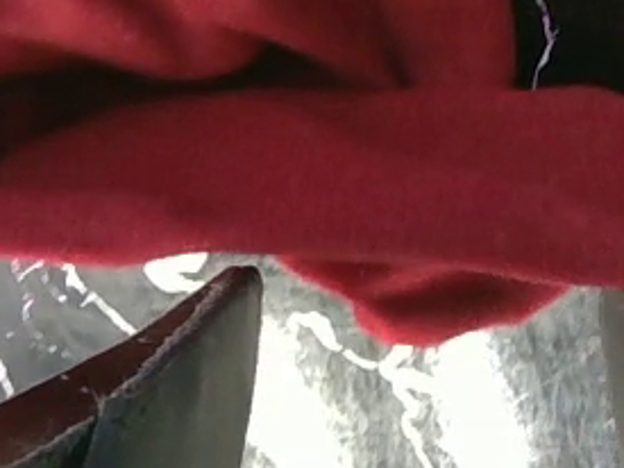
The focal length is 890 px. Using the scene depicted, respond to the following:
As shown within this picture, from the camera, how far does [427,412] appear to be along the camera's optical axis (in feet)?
0.742

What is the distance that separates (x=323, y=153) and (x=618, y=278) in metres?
0.049

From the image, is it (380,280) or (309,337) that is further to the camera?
(309,337)

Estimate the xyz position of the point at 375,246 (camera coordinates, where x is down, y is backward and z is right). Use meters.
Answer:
(0.002, -0.134, 0.010)

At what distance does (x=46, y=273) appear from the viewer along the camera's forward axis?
0.243 metres

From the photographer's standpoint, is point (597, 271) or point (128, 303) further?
point (128, 303)

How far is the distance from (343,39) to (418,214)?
0.034 meters

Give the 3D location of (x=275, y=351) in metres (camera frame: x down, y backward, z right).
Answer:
(0.029, -0.231, -0.009)

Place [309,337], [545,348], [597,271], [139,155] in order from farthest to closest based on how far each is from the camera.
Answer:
1. [309,337]
2. [545,348]
3. [139,155]
4. [597,271]

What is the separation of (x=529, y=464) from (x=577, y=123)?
4.65 inches

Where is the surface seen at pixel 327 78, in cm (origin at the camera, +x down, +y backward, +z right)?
(-2.7, -15.4, 0.3)

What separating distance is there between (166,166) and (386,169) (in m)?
0.035

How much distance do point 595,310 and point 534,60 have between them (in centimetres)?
6.1

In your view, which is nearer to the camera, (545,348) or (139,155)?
(139,155)

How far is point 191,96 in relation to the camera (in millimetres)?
159

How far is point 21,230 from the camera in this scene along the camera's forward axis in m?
0.146

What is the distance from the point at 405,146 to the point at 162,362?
2.17 inches

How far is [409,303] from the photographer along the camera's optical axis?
159 millimetres

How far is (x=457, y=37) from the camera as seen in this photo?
5.75 inches

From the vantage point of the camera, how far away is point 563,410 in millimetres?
211

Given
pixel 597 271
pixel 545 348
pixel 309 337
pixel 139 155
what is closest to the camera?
pixel 597 271

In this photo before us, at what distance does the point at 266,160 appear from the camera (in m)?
0.143

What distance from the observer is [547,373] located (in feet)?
0.674
